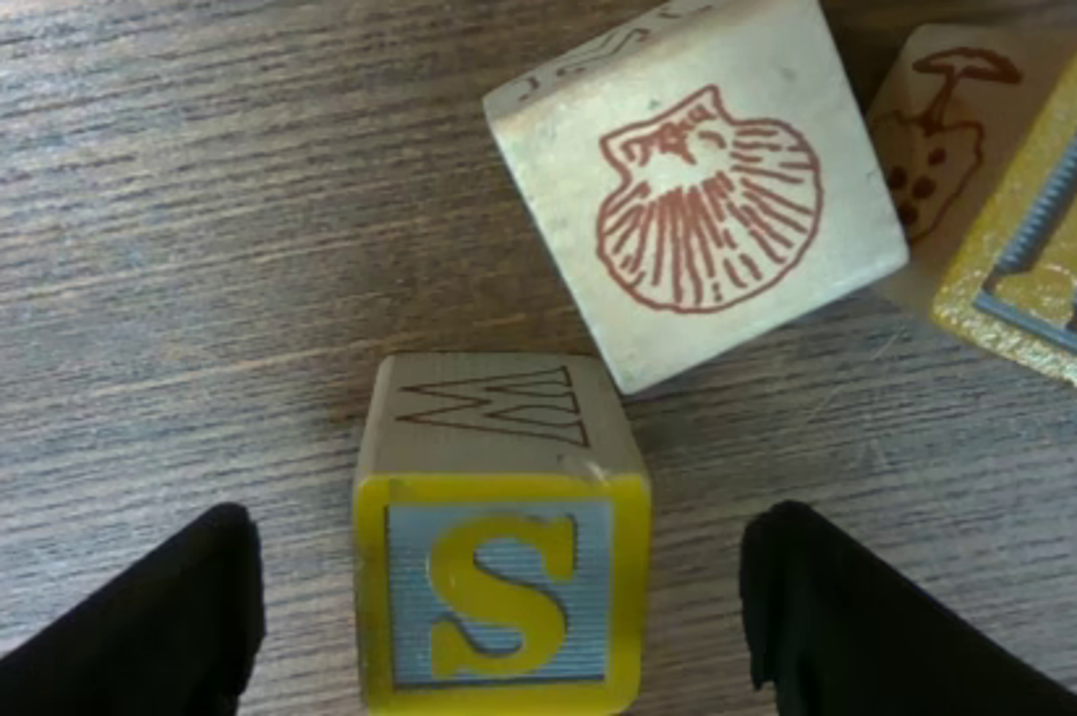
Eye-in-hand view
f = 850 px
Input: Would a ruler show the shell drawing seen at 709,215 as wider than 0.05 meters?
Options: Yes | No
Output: No
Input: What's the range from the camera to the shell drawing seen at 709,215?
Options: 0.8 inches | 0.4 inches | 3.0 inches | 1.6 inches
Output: 3.0 inches
